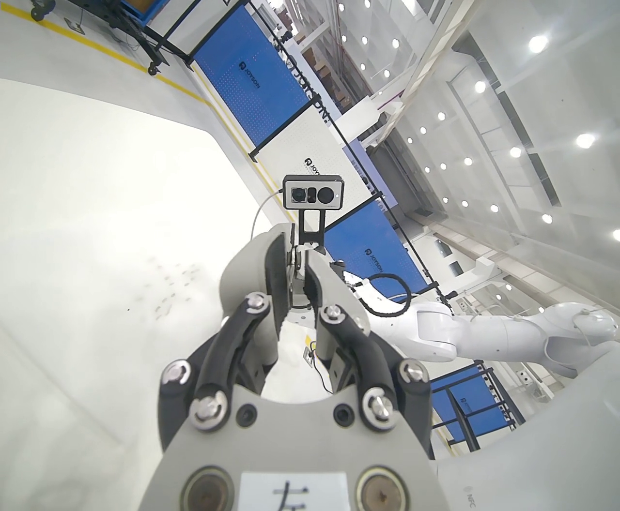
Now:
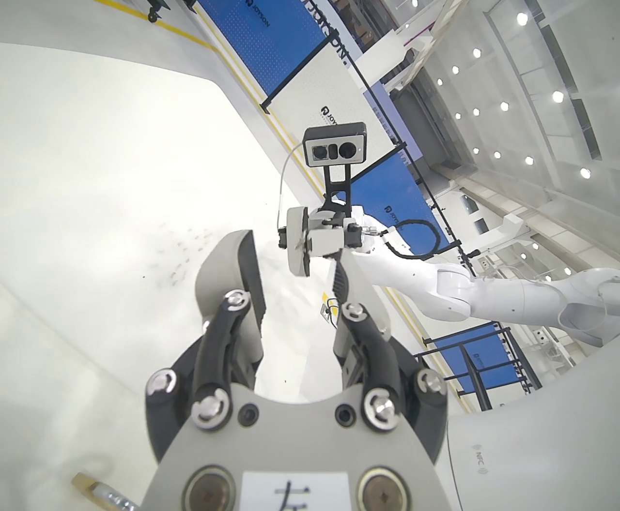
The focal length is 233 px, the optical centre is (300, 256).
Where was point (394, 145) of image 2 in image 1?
[371, 194]
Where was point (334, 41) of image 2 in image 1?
[317, 104]
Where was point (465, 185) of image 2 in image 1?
[438, 230]
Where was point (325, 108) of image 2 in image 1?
[308, 160]
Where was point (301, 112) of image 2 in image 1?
[286, 162]
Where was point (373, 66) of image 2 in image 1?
[351, 126]
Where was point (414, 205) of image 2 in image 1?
[392, 249]
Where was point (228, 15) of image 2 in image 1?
[223, 75]
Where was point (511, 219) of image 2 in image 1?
[483, 262]
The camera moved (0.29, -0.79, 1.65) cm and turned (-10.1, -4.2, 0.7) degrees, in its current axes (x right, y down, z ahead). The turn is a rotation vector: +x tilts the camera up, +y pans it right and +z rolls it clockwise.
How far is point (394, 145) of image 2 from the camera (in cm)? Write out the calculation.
Same point in image 1: (371, 194)
Lens distortion: small
Corrected for the turn = (371, 194) rotated by (10.1, 4.2, -0.7) degrees = (395, 144)
Disparity in x = 395 - 394 = 1 px, too small to triangulate
Depth ≈ 273.8 cm
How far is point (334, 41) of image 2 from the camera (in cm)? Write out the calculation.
Same point in image 1: (317, 104)
Lens distortion: too large to triangulate
Depth ≈ 238.7 cm
